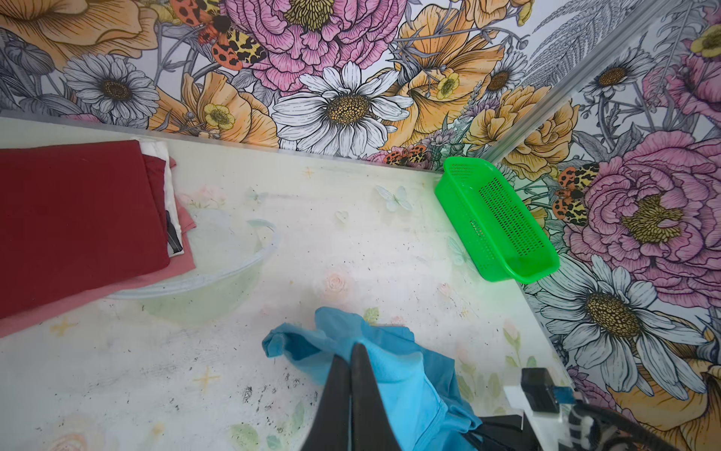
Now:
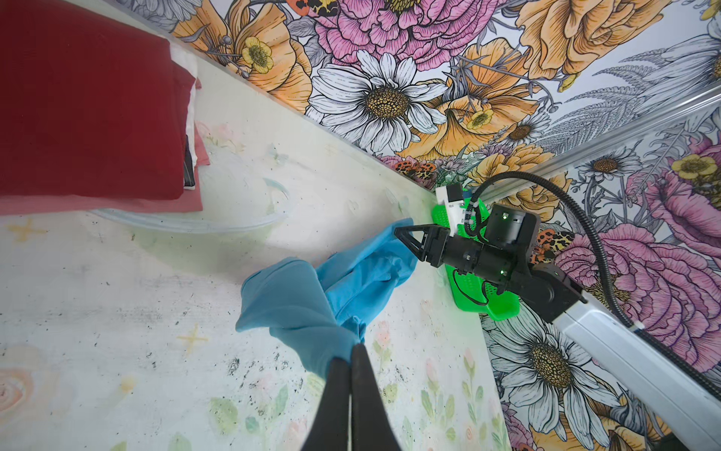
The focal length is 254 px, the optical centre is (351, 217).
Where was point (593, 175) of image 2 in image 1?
[601, 92]
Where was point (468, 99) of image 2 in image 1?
[425, 73]
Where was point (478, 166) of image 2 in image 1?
[470, 129]
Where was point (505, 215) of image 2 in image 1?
moved
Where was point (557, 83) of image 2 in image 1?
[513, 19]
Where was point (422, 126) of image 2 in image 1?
[392, 115]
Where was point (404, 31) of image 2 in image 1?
[332, 42]
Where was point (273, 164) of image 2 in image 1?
[254, 205]
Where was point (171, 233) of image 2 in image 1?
[173, 295]
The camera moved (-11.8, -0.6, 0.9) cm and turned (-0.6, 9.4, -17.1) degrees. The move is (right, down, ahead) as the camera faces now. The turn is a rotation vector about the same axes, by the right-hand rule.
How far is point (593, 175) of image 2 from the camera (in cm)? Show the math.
Same point in image 1: (601, 92)
Lens distortion: small, but non-square pixels can throw off triangulation
Estimated depth ≈ 73.4 cm
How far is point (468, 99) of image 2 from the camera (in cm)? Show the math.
Same point in image 1: (425, 73)
Lens distortion: small, but non-square pixels can throw off triangulation
Estimated depth ≈ 60.1 cm
